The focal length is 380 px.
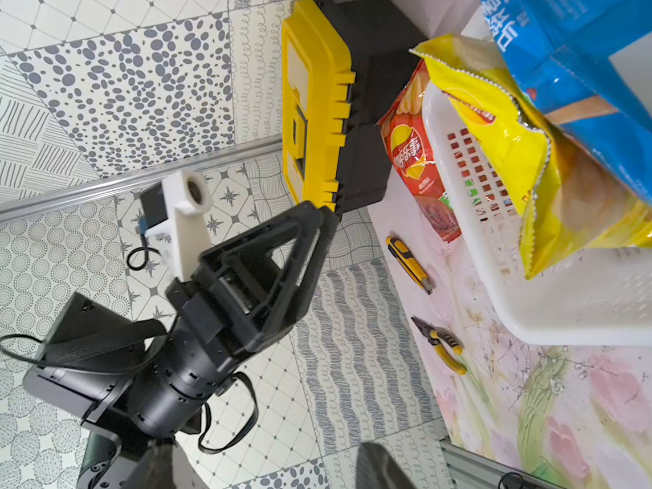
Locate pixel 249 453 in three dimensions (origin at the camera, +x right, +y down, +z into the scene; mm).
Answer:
(-167, 413, 792)

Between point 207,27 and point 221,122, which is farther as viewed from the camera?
point 221,122

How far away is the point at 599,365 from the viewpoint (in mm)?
467

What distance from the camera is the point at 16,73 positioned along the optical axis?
0.521 meters

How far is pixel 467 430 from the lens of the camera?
76.4 centimetres

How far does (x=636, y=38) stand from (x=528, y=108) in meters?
0.051

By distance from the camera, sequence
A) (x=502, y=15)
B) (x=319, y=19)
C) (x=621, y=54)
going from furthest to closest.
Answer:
(x=319, y=19) → (x=502, y=15) → (x=621, y=54)

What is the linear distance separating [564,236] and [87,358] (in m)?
0.303

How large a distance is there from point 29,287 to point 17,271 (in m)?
0.049

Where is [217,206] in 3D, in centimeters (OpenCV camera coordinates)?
(-27.6, -9.1, 92.6)

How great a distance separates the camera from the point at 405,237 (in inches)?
31.37

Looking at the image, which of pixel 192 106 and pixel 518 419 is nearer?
pixel 518 419

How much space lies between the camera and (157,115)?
2.413 feet

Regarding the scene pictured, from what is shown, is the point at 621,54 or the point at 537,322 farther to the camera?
the point at 537,322

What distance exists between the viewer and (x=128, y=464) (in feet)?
0.856

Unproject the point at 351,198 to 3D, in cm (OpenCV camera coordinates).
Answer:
(4.2, -8.7, 78.4)

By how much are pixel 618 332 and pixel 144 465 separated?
1.085 ft

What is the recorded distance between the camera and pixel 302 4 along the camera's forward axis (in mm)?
592

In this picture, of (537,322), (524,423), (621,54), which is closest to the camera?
(621,54)

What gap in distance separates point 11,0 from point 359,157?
21.70 inches

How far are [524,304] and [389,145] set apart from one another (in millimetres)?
280

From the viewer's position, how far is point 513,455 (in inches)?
25.63

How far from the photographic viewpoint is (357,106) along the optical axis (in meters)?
0.593
